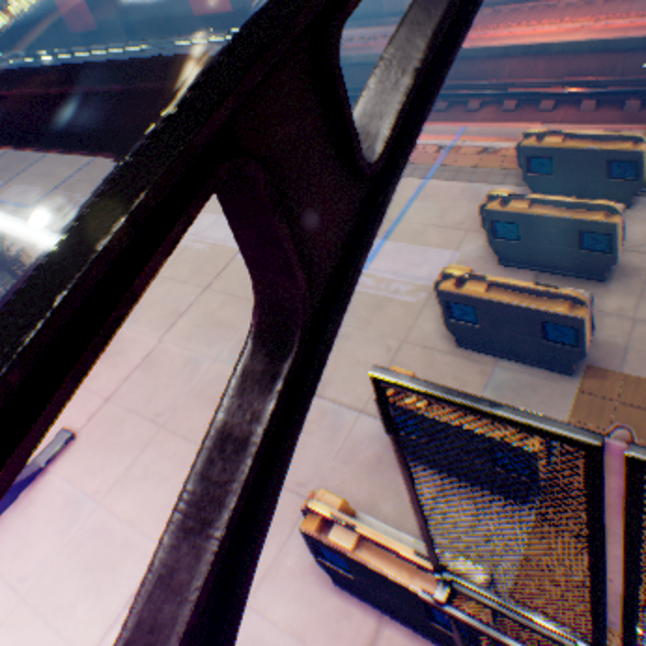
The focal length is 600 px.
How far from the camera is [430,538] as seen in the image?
4782 millimetres

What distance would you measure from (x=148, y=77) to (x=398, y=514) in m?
6.98

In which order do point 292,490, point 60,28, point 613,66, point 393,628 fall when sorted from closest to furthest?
point 393,628
point 292,490
point 613,66
point 60,28

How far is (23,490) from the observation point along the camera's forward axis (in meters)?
9.99

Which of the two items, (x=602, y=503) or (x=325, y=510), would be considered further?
(x=325, y=510)

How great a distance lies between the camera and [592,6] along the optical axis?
17510 millimetres

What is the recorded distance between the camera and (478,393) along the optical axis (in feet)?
30.4

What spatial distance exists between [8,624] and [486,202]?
9510mm

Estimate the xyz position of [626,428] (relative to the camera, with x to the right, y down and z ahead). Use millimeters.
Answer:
(1383, 446, 3101)

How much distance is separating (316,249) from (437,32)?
1.51 meters

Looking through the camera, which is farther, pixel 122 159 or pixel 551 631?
pixel 551 631

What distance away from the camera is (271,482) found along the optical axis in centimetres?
281

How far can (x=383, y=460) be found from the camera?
29.2 feet

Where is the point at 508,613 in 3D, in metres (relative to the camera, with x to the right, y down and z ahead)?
(1.30, 2.03, 4.97)

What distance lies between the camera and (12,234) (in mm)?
16811

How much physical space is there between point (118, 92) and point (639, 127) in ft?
42.9

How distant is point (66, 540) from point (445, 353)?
21.0 feet

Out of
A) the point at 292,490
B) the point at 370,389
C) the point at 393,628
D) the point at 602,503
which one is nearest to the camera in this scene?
the point at 602,503

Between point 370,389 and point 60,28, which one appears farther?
point 60,28

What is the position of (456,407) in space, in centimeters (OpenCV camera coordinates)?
(67, 40, 336)

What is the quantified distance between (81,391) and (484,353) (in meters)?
7.29

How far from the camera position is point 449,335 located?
33.3 ft

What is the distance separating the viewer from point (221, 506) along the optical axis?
2.59 m
